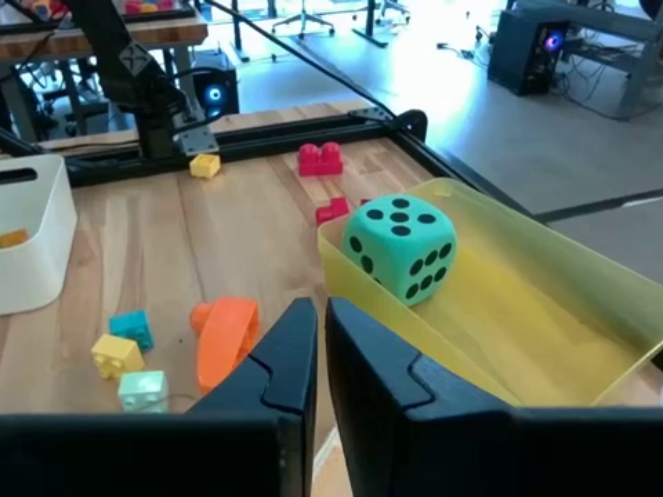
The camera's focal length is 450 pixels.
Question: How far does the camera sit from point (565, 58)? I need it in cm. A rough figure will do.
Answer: 356 cm, roughly.

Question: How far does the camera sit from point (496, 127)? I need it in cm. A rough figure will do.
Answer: 294 cm, roughly.

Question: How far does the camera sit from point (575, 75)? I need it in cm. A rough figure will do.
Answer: 359 cm, roughly.

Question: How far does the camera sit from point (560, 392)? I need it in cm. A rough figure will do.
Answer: 38 cm, roughly.

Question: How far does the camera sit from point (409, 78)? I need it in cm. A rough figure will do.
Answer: 370 cm, roughly.

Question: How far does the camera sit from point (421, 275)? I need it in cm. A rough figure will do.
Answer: 42 cm, roughly.

